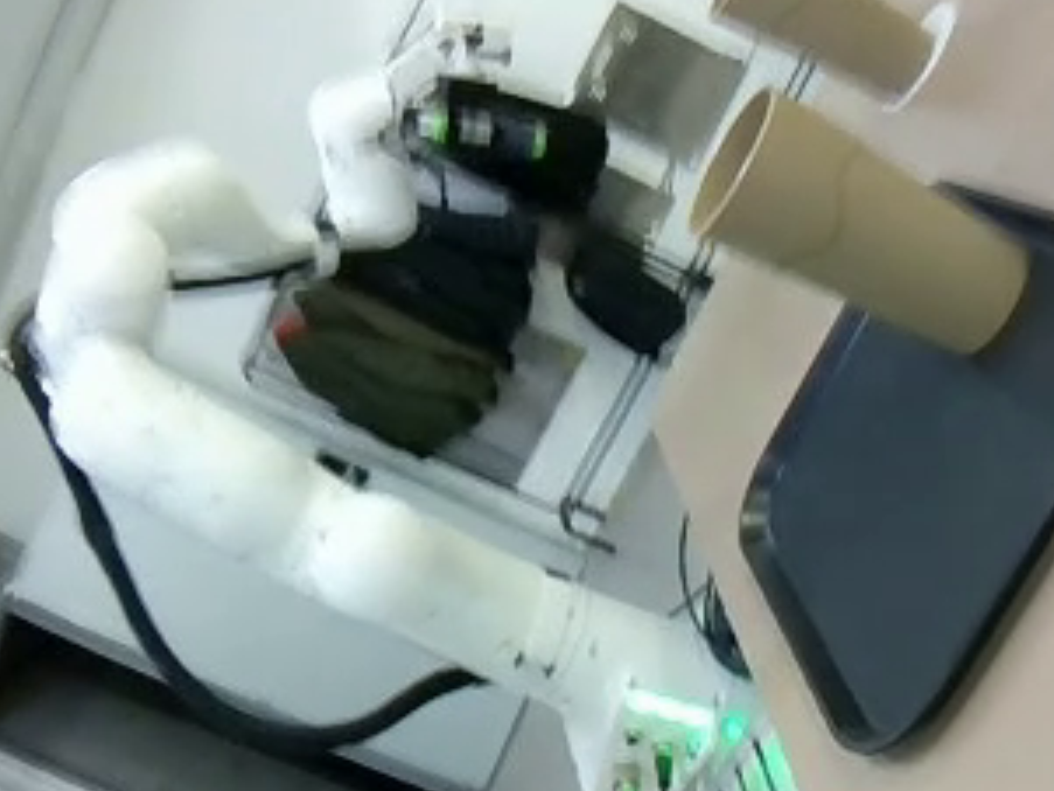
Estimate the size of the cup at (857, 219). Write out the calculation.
Real size ≈ 16.9 cm
Edge pixels: (716, 155), (1019, 293)
Apparent size = sqrt((1019 - 716)^2 + (293 - 155)^2) = 333 px
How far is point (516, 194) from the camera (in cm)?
410.5
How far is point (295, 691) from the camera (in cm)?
451.9
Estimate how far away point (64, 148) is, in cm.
396.0
